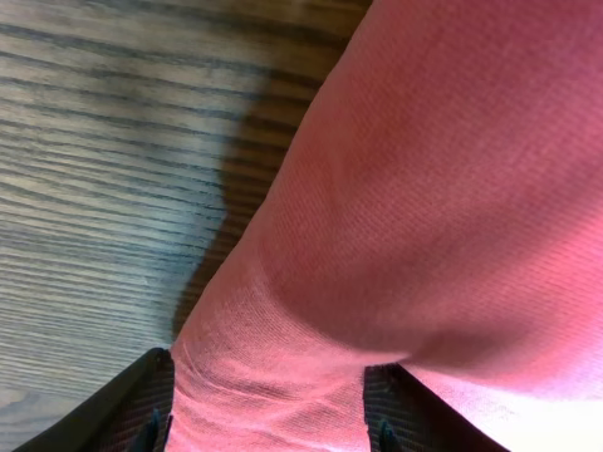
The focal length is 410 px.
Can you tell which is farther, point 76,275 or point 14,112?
point 76,275

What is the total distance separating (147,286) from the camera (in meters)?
0.13

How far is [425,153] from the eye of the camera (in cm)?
7.4

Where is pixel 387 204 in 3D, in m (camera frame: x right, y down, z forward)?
(0.016, -0.004, 0.080)

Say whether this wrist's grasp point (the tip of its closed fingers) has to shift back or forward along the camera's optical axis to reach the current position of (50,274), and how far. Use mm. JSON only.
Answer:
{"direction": "forward", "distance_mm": 35}

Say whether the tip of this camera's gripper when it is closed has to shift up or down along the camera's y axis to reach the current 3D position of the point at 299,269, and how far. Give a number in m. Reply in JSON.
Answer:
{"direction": "up", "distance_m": 0.024}

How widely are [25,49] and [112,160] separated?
32 mm

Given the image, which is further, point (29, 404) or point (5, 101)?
point (29, 404)

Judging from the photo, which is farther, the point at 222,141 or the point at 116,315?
the point at 116,315

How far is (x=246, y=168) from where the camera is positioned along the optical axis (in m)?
0.11

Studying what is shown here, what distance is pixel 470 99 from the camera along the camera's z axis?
0.07 meters

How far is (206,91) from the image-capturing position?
9.6 centimetres

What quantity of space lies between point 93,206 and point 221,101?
0.167 ft

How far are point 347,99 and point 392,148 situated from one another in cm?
1.3

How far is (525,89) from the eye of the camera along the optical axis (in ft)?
0.22

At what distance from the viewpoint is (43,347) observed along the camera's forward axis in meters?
0.15

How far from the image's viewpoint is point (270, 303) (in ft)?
0.31

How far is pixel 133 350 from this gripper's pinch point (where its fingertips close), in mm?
80

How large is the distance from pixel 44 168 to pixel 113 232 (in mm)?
26

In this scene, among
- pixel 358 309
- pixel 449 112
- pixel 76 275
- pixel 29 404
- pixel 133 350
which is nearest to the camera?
pixel 449 112

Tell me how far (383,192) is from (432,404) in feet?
0.12

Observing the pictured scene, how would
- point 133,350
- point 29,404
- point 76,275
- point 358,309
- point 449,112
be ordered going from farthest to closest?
point 29,404
point 133,350
point 76,275
point 358,309
point 449,112

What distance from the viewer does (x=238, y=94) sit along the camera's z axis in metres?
0.10

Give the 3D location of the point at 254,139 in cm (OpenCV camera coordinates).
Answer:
(-1.2, -2.2, 10.3)

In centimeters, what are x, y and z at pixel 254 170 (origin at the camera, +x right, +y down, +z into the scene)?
(-1.3, -1.5, 10.8)

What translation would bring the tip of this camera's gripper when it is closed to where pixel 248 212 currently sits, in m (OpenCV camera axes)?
(-0.008, -0.038, 0.021)

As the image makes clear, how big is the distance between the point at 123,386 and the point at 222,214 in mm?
56
